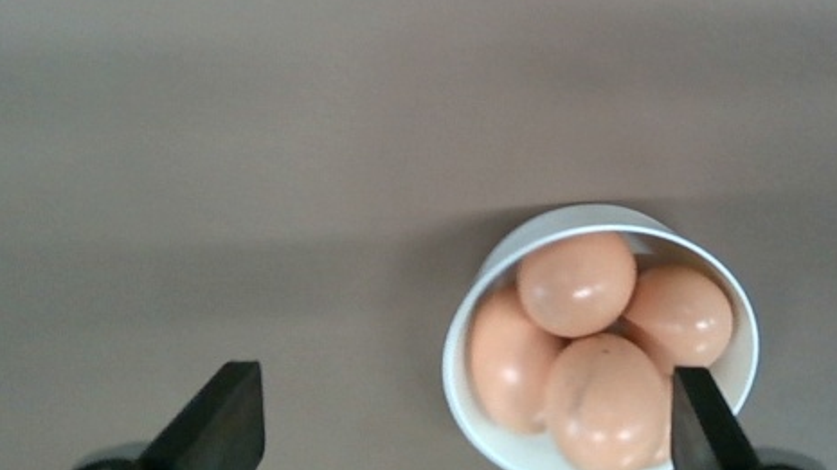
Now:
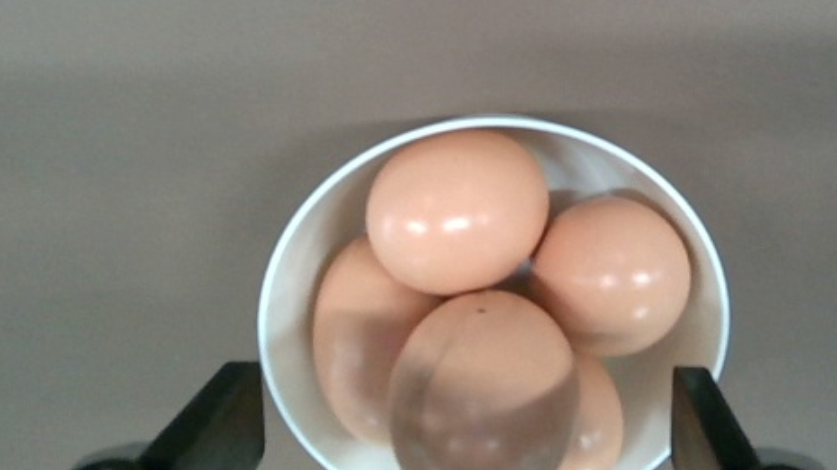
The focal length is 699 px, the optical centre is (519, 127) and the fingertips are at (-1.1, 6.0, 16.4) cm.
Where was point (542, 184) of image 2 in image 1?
[631, 259]
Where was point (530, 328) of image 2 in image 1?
[636, 362]
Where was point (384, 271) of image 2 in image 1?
[530, 320]
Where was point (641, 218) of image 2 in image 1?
[699, 283]
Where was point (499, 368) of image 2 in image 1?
[621, 389]
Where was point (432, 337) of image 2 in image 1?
[578, 370]
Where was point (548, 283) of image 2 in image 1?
[639, 327]
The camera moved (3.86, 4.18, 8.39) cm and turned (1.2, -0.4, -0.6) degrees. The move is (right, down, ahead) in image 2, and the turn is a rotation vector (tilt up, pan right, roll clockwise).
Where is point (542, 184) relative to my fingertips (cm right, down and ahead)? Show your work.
In image 1: (631, 259)
Lens distortion: small
Corrected for the turn = (631, 259) rotated by (-1.2, 0.4, 0.6) degrees = (635, 276)
Parallax in x = 635 − 542 = 93 px
Pixels from centre = 635 − 519 = 116 px
Depth = (focal length × move right − pixels from centre × move ahead) / parallax = (699 × 3.86 − 116 × 8.39) / 93 = (2698.14 − 973.24) / 93 = 1724.9 / 93 = 18.5 cm
Right of the camera = (x − centre x) × depth / focal length = (542 − 519) × 18.5 / 699 = 0.6 cm
Down from the camera = (y − centre y) × depth / focal length = (184 − 127) × 18.5 / 699 = 1.5 cm
From the fingertips = (right, down, depth) − fingertips = (0.6, 1.5, 18.5) − (-1.1, 6.0, 16.4) = (1.7, -4.5, 2.1) cm
Between the fingers? no
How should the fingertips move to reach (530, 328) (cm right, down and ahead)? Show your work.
In image 1: (636, 362)
Lens distortion: small
Corrected for the turn = (636, 362) rotated by (-1.2, 0.4, 0.6) degrees = (639, 380)
Parallax in x = 639 − 530 = 109 px
Pixels from centre = 639 − 519 = 120 px
Depth = (focal length × move right − pixels from centre × move ahead) / parallax = (699 × 3.86 − 120 × 8.39) / 109 = (2698.14 − 1006.8) / 109 = 1691.34 / 109 = 15.5 cm
Right of the camera = (x − centre x) × depth / focal length = (530 − 519) × 15.5 / 699 = 0.2 cm
Down from the camera = (y − centre y) × depth / focal length = (328 − 127) × 15.5 / 699 = 4.5 cm
From the fingertips = (right, down, depth) − fingertips = (0.2, 4.5, 15.5) − (-1.1, 6.0, 16.4) = (1.3, -1.5, -0.9) cm
Between the fingers? maybe
